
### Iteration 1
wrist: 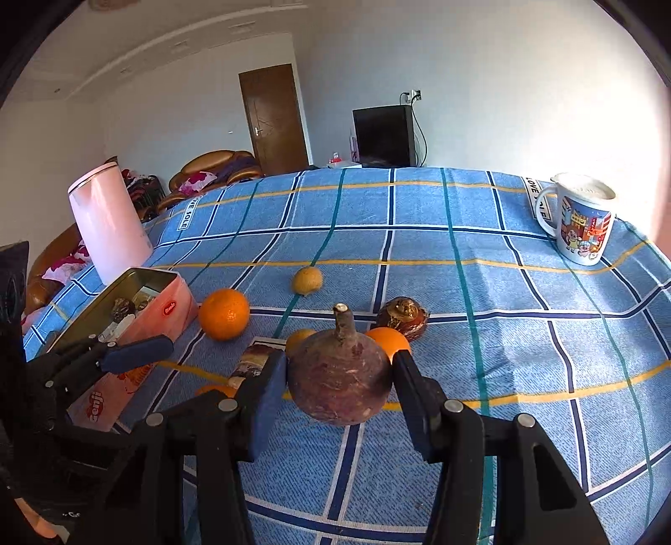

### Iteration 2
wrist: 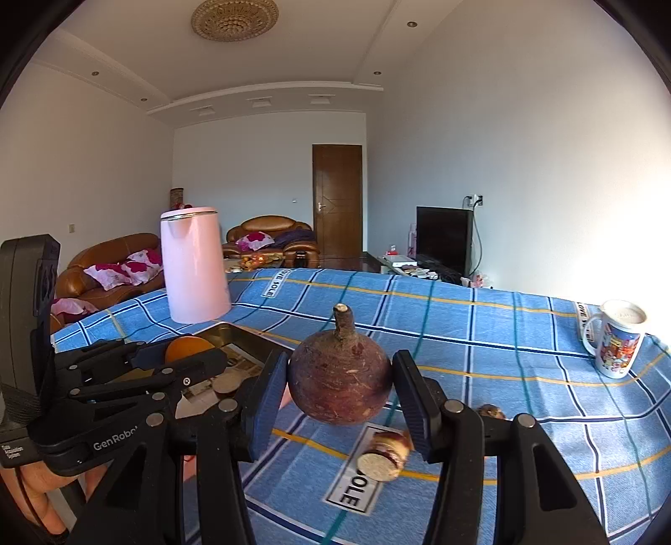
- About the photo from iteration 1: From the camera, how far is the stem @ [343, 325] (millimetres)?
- Approximately 106 millimeters.
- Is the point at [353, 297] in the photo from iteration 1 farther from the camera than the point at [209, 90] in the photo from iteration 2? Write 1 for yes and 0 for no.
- 0
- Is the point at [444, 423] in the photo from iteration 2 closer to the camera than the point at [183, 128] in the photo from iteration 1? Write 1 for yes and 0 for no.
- 1
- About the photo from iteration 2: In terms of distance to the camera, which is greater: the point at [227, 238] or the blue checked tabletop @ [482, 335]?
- The point at [227, 238].
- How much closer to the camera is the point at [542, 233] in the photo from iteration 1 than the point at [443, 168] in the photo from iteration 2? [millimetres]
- 1595 millimeters.
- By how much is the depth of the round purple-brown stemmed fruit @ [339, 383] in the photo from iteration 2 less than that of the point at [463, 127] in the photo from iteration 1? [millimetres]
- 950 millimeters.
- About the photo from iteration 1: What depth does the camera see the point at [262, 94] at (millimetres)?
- Approximately 3130 millimeters.
